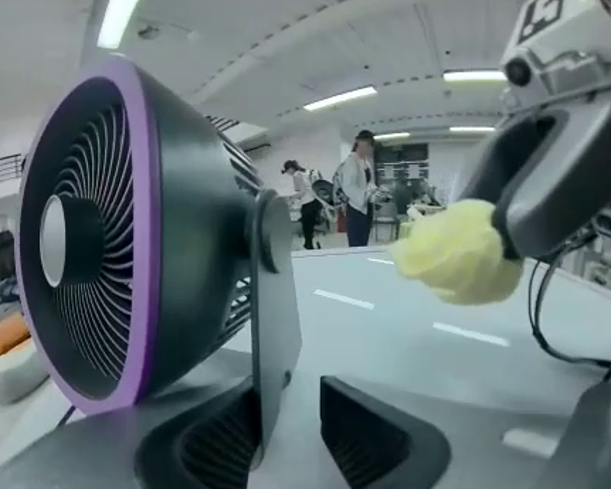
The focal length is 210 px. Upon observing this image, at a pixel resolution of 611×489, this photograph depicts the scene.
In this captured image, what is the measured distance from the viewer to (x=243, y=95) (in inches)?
135.91

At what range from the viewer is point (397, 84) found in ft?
10.601

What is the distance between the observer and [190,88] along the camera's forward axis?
2.876 m

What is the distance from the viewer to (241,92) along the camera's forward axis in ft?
10.944

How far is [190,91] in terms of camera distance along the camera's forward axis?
297.2 cm
